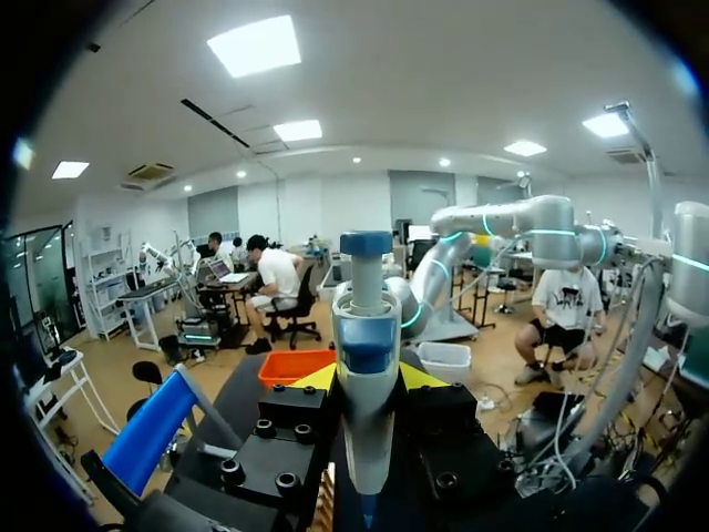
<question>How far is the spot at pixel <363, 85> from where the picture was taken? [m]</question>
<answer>1.733 m</answer>
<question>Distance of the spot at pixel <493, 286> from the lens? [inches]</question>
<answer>152.7 in</answer>
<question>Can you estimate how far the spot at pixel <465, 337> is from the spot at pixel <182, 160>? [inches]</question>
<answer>186.5 in</answer>
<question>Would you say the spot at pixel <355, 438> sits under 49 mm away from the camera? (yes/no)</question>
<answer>no</answer>
